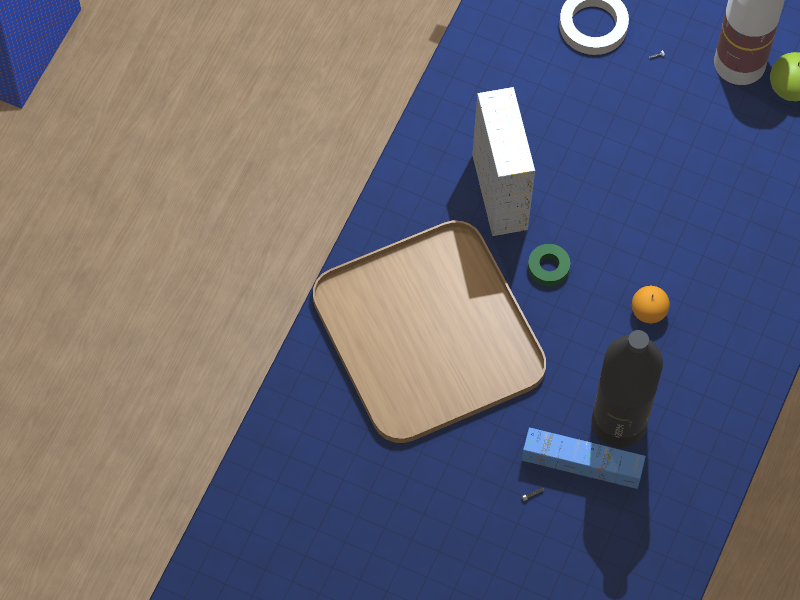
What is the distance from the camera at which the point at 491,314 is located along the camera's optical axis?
4054 mm

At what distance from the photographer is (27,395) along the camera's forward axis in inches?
188.71

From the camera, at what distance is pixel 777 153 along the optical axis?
13.752ft

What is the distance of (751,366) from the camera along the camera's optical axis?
402.4cm

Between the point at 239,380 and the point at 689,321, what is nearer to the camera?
the point at 689,321

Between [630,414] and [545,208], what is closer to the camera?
[630,414]

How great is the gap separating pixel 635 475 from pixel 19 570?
131.9cm

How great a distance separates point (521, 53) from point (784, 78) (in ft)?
1.45

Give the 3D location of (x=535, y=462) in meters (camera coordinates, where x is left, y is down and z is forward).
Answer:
(-0.211, 0.254, 3.942)

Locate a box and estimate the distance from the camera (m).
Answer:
(583, 458), 3.904 m

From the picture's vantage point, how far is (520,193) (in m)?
4.00

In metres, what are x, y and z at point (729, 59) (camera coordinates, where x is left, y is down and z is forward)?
(-0.547, -0.399, 4.192)

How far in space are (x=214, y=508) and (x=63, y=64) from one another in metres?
1.49

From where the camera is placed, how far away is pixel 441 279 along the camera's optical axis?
4080mm

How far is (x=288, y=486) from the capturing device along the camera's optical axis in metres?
3.93

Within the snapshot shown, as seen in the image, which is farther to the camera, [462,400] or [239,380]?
[239,380]

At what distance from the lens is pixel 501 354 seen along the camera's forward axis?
158.44 inches

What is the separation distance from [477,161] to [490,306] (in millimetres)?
250
